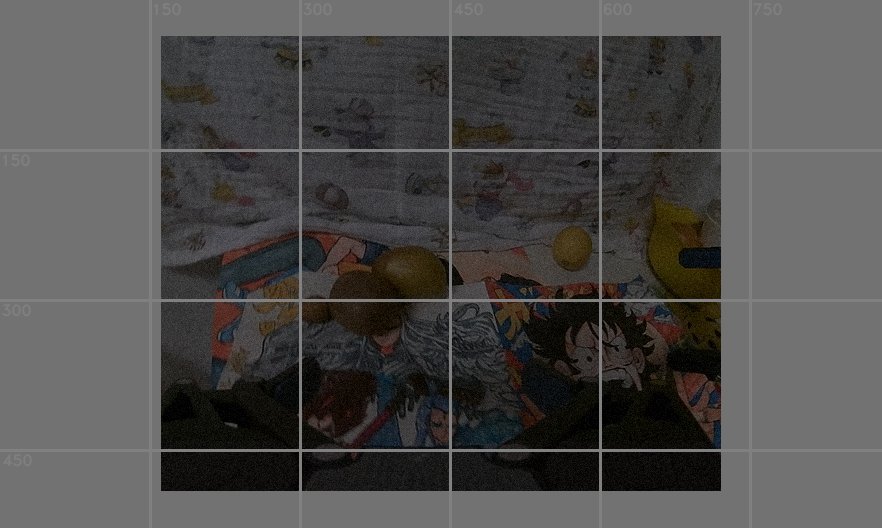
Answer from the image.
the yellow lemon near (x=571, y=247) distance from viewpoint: 39 centimeters
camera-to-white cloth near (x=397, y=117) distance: 28 centimeters
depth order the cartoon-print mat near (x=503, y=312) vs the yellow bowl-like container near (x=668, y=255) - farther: the yellow bowl-like container
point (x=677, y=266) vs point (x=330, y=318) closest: point (x=330, y=318)
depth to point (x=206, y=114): 23 centimeters
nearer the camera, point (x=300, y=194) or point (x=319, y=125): point (x=319, y=125)
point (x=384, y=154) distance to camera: 31 centimeters
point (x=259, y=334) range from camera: 25 centimeters
